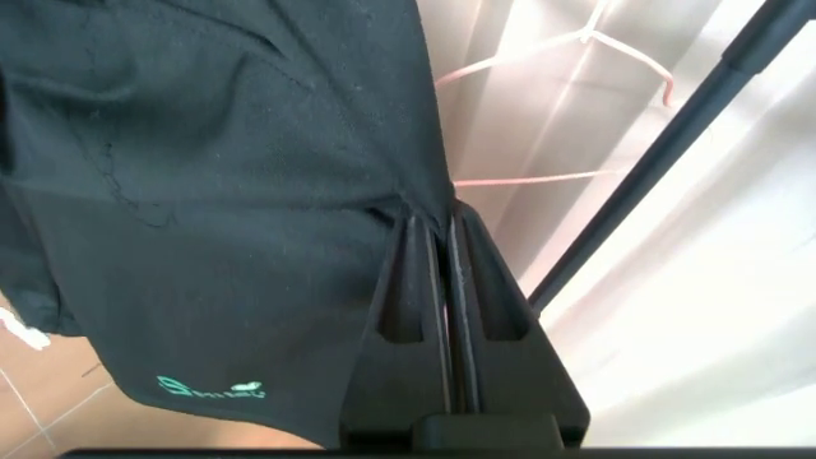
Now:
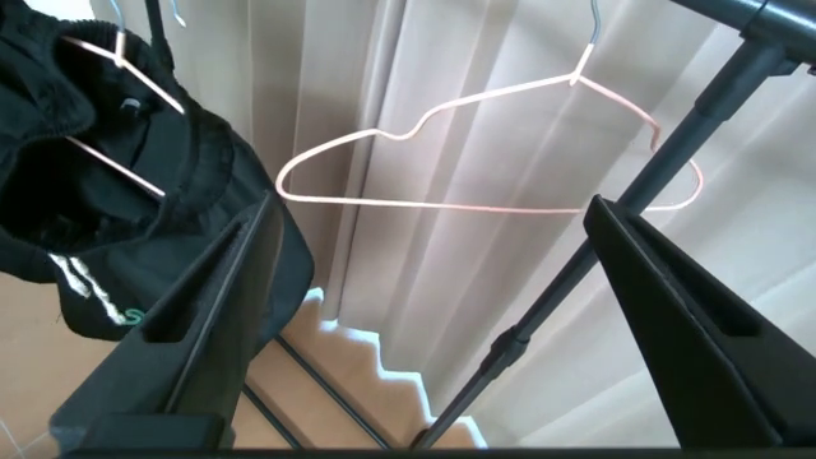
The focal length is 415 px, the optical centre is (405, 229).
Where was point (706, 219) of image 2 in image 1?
[726, 187]
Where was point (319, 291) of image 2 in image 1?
hidden
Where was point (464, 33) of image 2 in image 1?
out of view
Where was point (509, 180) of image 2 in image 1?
[518, 151]
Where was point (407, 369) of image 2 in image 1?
hidden
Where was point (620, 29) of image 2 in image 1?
out of view
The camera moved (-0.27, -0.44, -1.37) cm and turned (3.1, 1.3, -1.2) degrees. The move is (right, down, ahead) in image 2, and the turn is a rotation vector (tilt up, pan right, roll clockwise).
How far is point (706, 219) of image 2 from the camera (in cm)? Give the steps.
In image 1: (726, 187)
Lens distortion: small
Without the rotation = (726, 187) rotated by (-3.1, -1.3, 1.2) degrees = (711, 217)
Disparity in x = 711 − 706 = 5 px, too small to triangulate
Estimated depth ≈ 57.4 cm
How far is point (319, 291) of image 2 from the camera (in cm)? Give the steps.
In image 1: hidden, so can't triangulate
Estimated depth ≈ 142.6 cm
